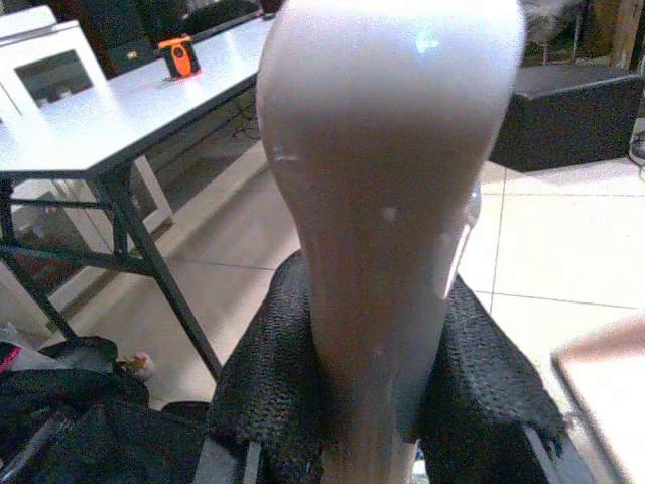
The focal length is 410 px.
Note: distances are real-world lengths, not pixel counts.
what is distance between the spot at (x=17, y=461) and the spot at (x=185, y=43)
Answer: That's roughly 87.8 cm.
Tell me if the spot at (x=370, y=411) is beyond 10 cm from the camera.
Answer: nope
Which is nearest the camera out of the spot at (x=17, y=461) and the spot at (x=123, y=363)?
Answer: The spot at (x=17, y=461) is in front.
